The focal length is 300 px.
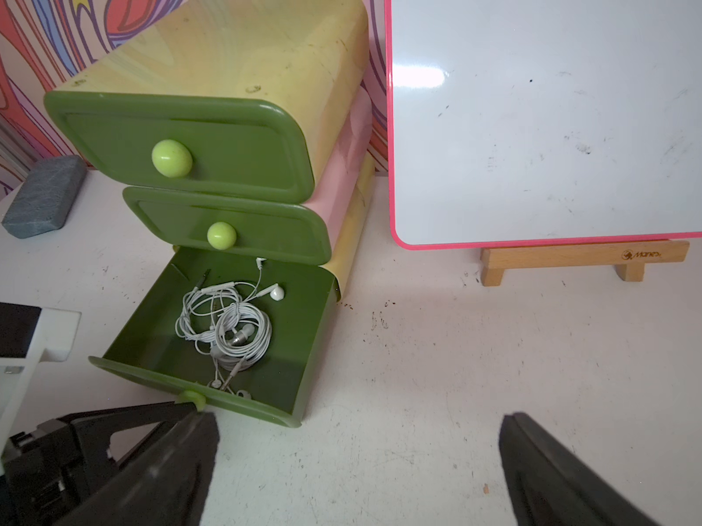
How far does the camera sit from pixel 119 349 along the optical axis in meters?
0.305

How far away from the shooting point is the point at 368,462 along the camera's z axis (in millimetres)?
258

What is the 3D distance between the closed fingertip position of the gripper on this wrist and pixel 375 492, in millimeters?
199

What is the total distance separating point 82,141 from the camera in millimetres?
232

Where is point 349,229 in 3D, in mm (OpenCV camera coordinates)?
(-2, -35, 328)

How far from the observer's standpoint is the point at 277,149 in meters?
0.191

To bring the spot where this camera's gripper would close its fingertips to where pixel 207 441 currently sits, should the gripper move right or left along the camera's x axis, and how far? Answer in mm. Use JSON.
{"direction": "left", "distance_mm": 48}

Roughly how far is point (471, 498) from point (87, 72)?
0.421 meters

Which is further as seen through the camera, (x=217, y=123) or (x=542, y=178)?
(x=542, y=178)

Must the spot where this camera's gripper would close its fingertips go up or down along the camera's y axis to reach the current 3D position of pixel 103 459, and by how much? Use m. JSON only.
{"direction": "down", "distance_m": 0.067}

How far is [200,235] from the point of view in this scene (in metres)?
0.297

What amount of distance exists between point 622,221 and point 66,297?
2.207 feet

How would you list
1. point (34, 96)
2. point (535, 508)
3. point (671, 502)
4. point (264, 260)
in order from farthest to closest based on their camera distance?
point (34, 96) > point (264, 260) > point (671, 502) > point (535, 508)

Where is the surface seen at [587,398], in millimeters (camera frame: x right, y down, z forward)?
(221, 118, 266)

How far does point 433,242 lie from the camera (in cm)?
31.9

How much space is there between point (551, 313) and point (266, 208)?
31.4cm

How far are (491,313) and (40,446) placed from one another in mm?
370

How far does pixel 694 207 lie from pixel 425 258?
0.271 m

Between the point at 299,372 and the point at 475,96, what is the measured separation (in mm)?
302

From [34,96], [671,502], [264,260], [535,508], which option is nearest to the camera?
[535,508]

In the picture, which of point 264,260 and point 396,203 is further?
point 264,260

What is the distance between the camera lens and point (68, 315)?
0.210 meters

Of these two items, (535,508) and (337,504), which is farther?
(337,504)

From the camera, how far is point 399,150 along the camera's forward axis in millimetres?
285

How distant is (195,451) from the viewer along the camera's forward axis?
0.087 m

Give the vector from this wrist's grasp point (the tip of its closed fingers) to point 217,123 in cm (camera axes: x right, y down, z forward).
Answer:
(-8.8, -13.2, 9.3)

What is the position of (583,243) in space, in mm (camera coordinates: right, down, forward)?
(243, -19, 297)
